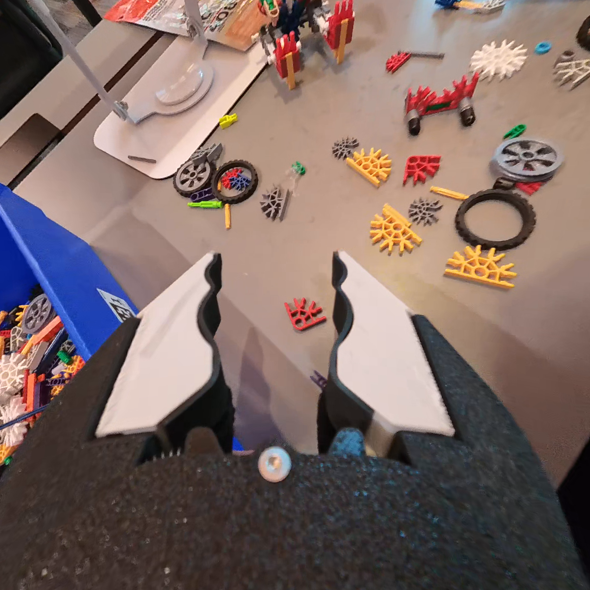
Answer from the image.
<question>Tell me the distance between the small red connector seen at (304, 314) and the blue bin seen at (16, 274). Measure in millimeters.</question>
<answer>278 millimeters.</answer>
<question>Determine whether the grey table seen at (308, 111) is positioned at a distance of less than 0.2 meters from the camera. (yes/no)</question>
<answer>No.</answer>
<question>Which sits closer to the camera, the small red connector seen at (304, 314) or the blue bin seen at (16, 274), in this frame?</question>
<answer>The small red connector.</answer>
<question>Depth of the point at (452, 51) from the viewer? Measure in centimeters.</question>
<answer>25.0 centimeters.</answer>
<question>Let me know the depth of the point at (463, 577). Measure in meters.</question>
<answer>0.042 meters.</answer>
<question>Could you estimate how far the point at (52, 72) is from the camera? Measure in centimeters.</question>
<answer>42.5 centimeters.</answer>
